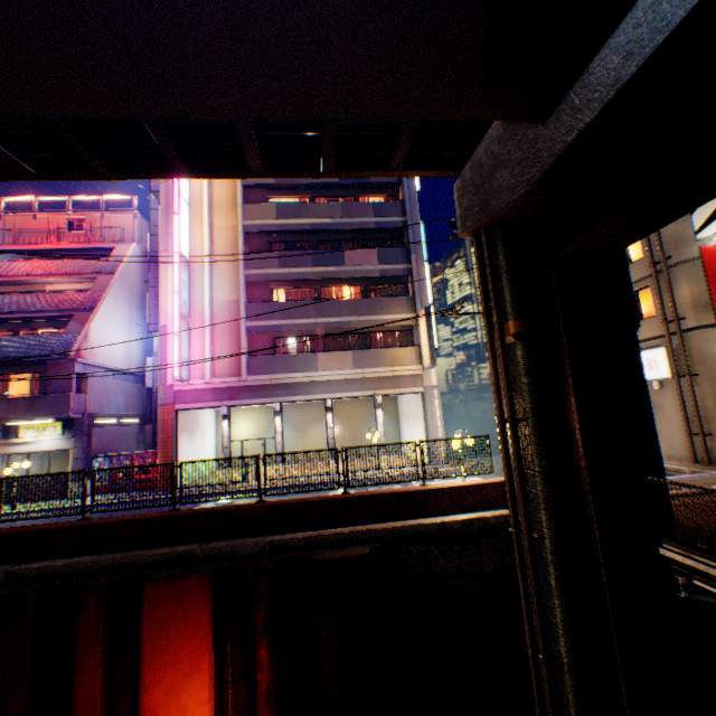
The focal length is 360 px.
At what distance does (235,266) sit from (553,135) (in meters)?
18.7

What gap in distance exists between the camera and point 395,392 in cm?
2097

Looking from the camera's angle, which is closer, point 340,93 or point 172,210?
point 340,93

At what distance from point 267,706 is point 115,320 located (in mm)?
22468

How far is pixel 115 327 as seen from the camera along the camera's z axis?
74.7 feet

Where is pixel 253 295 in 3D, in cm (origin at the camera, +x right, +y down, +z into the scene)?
(-650, -386, 2225)

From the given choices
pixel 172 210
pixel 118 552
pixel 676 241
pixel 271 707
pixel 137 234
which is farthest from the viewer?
pixel 137 234

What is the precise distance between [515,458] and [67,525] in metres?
11.1

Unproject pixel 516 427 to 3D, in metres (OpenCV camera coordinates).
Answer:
(3.66, 1.62, 8.28)

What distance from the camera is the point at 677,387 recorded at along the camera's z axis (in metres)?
16.0

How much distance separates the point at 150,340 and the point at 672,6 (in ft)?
97.1

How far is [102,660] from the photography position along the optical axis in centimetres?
779

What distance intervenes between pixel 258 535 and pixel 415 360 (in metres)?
14.0

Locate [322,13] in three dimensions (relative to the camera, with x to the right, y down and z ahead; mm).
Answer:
(-413, -4028, 4191)

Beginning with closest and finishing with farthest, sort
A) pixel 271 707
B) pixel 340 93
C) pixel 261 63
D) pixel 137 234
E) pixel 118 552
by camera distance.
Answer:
pixel 261 63 < pixel 340 93 < pixel 271 707 < pixel 118 552 < pixel 137 234

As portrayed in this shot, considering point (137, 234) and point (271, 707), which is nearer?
point (271, 707)

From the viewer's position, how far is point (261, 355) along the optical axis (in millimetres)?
21703

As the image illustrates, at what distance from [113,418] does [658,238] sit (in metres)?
30.7

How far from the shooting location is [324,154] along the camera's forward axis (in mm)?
8453

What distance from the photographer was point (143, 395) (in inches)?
1016

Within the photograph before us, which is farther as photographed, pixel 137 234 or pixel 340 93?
pixel 137 234

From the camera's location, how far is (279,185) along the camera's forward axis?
2317cm

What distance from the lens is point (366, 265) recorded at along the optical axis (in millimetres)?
21891
